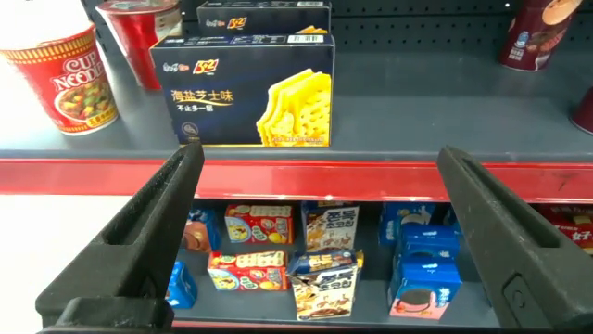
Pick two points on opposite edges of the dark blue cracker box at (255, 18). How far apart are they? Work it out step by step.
True span ≈ 17.3 cm
Edge pixels: (198, 18), (330, 18)
Span in the image = 330 − 198 = 132 px
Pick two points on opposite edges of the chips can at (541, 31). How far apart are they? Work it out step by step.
True span ≈ 6.8 cm
Edge pixels: (514, 18), (560, 41)
Span in the image = √((560 − 514)² + (41 − 18)²) = 51 px
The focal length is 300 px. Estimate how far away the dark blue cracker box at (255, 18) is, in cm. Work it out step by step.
Distance = focal length × true span / span in the image = 300 × 17.3 / 132 = 39.3 cm
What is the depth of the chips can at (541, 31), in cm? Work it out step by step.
Distance = focal length × true span / span in the image = 300 × 6.8 / 51 = 40.0 cm
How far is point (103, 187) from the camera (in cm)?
35.4
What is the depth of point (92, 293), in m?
0.065
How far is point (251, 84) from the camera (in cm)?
30.0
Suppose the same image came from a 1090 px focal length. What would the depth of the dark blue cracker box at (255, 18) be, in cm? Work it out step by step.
Distance = focal length × true span / span in the image = 1090 × 17.3 / 132 = 142.9 cm
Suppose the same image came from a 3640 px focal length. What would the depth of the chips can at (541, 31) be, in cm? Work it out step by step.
Distance = focal length × true span / span in the image = 3640 × 6.8 / 51 = 485.3 cm
